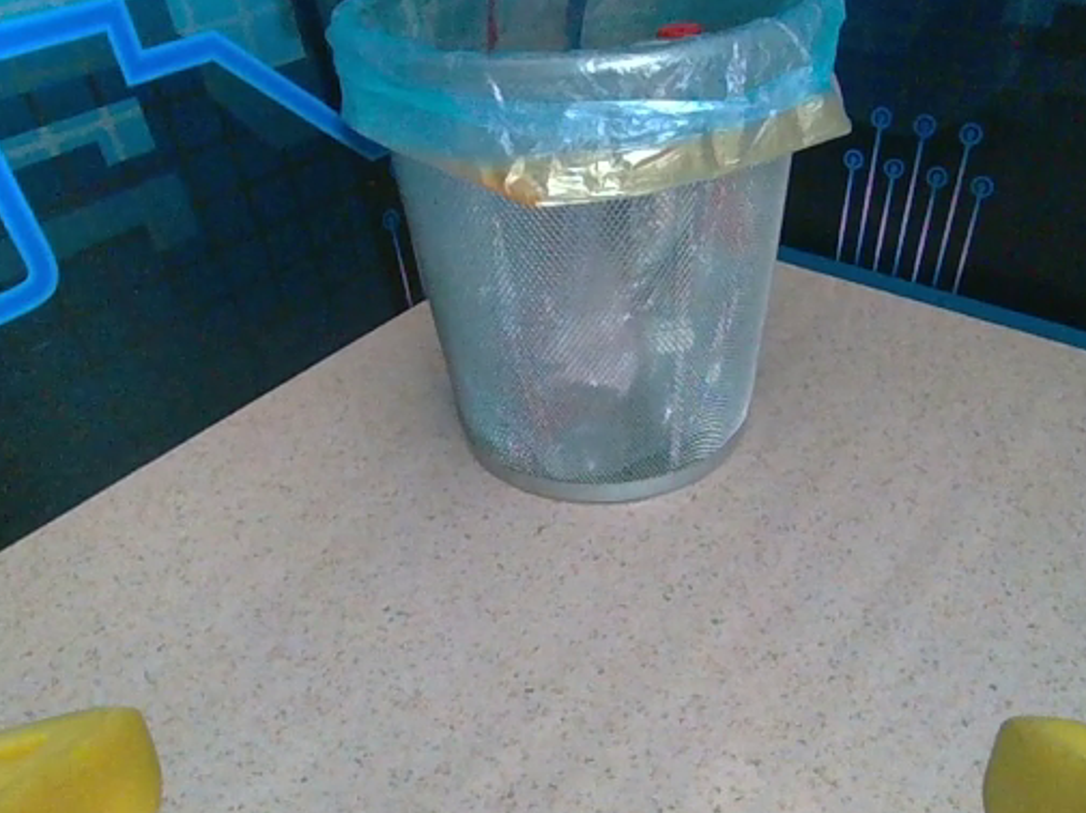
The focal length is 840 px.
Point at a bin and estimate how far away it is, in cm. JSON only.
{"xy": [594, 190], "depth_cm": 39.2}
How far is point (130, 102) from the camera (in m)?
0.525
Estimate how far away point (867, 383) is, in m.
0.627
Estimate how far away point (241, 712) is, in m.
0.451
